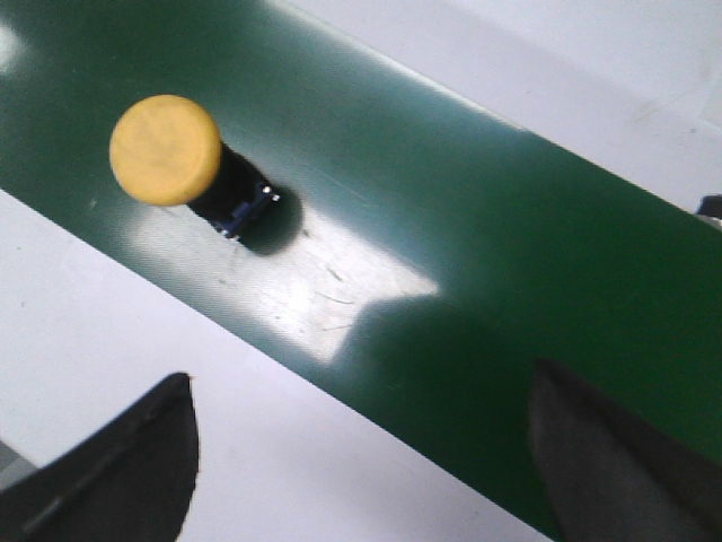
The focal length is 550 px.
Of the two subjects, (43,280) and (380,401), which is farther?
(43,280)

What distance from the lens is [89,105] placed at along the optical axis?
25.6 centimetres

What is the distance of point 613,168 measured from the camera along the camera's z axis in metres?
0.308

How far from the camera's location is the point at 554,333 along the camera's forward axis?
0.238 meters

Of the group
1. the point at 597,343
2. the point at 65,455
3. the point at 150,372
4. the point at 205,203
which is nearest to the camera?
the point at 65,455

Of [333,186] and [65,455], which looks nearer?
[65,455]

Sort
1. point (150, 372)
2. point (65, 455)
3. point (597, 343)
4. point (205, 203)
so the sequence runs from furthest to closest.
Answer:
point (150, 372), point (597, 343), point (205, 203), point (65, 455)

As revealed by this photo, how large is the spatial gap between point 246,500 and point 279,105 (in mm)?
214

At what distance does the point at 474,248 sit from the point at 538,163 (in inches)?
1.87

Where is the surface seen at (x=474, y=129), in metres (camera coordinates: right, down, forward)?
(0.050, -0.059, 0.251)

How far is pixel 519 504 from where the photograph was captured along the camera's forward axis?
23.3 cm

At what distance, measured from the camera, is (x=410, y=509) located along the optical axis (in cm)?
30.3

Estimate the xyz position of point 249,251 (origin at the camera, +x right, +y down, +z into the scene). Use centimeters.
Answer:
(-5.2, -0.4, 25.2)

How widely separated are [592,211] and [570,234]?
14 mm

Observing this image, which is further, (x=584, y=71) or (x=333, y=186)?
(x=584, y=71)

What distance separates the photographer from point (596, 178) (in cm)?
24.4

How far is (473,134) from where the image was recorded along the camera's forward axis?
25.0cm

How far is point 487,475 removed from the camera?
0.235m

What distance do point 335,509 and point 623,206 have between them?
21.6 cm

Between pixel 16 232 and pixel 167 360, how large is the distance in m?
0.119

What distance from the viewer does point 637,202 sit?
0.241 metres

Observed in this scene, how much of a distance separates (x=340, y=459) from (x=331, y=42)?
0.217 m

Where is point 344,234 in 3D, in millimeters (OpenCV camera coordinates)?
(-9, -11, 251)
